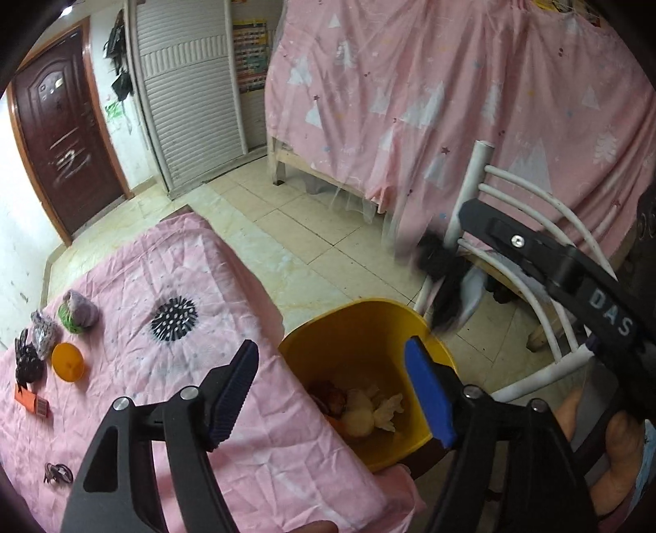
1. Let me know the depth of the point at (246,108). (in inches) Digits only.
66.6
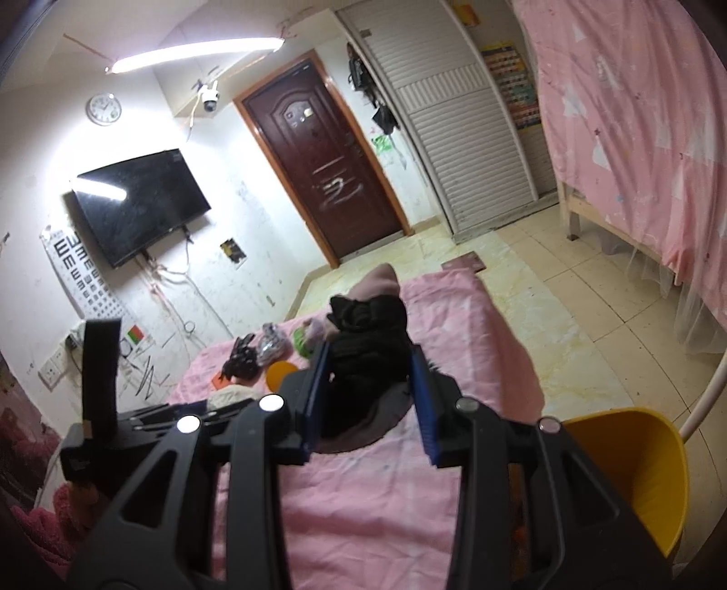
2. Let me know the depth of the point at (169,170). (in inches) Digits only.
53.7
